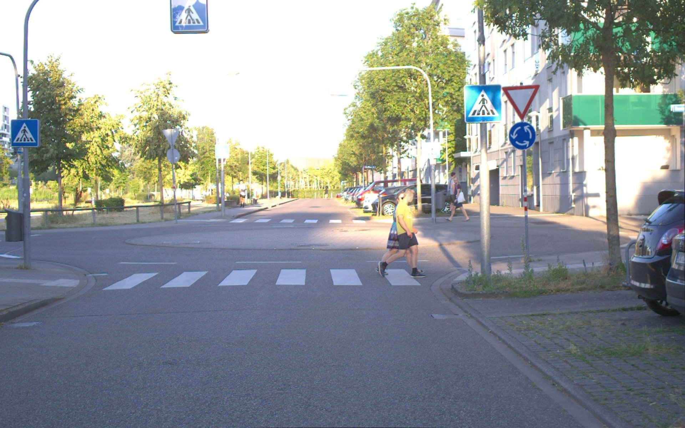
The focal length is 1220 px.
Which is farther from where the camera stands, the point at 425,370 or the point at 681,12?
the point at 681,12

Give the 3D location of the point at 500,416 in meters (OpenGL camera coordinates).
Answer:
(1.13, -1.45, -8.63)

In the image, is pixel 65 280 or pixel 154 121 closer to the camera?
pixel 65 280

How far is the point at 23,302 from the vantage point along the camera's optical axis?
57.4 ft

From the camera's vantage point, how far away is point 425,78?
5539 cm

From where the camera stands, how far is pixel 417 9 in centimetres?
5350

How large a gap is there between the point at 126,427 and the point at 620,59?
12650 mm

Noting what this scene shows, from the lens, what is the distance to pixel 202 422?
8.30 meters

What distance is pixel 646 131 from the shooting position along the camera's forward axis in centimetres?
4956

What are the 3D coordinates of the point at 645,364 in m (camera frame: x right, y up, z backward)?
(2.71, -1.36, -10.85)

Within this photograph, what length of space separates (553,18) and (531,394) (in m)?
9.28

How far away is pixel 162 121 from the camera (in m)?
57.0

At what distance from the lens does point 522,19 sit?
58.0 ft

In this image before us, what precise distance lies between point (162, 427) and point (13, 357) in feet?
14.4

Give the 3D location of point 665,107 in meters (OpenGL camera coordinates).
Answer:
(12.66, 3.97, -47.53)

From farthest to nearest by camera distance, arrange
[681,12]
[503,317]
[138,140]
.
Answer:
[138,140] → [681,12] → [503,317]

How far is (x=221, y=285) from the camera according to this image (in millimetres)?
21112

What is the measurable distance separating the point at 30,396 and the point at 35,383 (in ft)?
2.49

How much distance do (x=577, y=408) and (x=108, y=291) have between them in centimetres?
1330

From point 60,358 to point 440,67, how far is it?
4428cm

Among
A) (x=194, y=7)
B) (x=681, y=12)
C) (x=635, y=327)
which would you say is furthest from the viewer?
(x=194, y=7)

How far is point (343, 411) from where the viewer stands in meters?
8.70

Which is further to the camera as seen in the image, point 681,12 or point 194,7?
point 194,7
